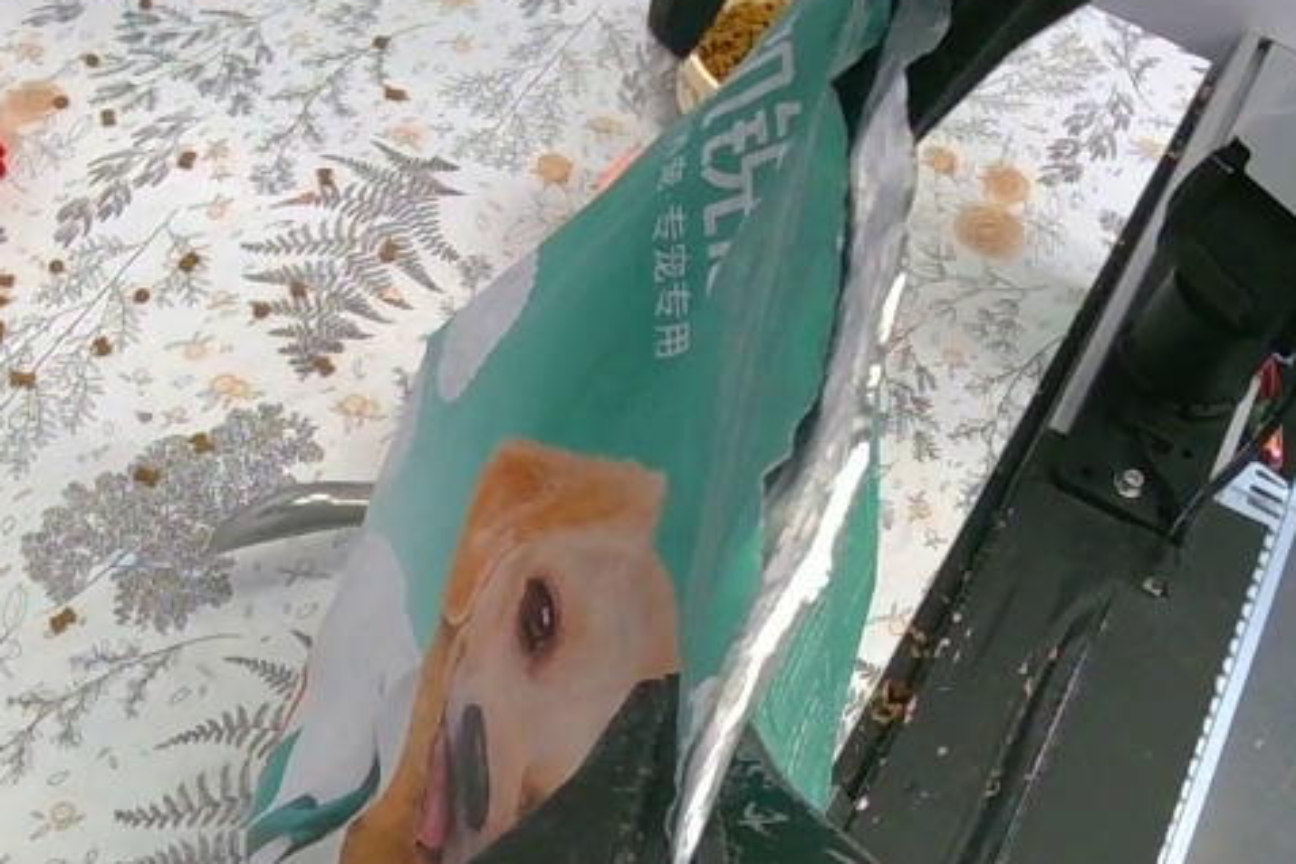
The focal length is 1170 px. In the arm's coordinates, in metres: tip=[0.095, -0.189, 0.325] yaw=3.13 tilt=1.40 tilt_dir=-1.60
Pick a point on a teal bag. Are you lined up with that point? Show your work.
Teal bag: at (620, 542)
Going straight down, the gripper lands at: (683, 708)
Gap right in the image ≈ -0.007 m
Gap up in the image ≈ 0.038 m
Image right, in the arm's axes = (cos(yaw), sin(yaw)) = (cos(3.13), sin(3.13)) = (-1.000, 0.012)
Image up, in the arm's axes = (-sin(yaw), cos(yaw)) = (-0.012, -1.000)
Move = gap right × image right + gap up × image up = -0.007 × (-1.000, 0.012) + 0.038 × (-0.012, -1.000) = (0.007, -0.038) m
New position = tip + move = (0.095, -0.189) + (0.007, -0.038) = (0.102, -0.227) m
Length of the move = √(0.007² + (-0.038)²) = 0.039 m
Lined up (within 0.02 m)? 0.039 ≥ 0.02, so no
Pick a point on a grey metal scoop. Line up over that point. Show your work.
Grey metal scoop: at (324, 506)
Going straight down, the gripper lands at: (683, 708)
Gap right in the image ≈ -0.124 m
Gap up in the image ≈ 0.217 m
Image right, in the arm's axes = (cos(yaw), sin(yaw)) = (cos(3.13), sin(3.13)) = (-1.000, 0.012)
Image up, in the arm's axes = (-sin(yaw), cos(yaw)) = (-0.012, -1.000)
Move = gap right × image right + gap up × image up = -0.124 × (-1.000, 0.012) + 0.217 × (-0.012, -1.000) = (0.121, -0.218) m
New position = tip + move = (0.095, -0.189) + (0.121, -0.218) = (0.216, -0.407) m
Length of the move = √(0.121² + (-0.218)²) = 0.249 m
Already lined up (within 0.02 m)? 0.249 ≥ 0.02, so no
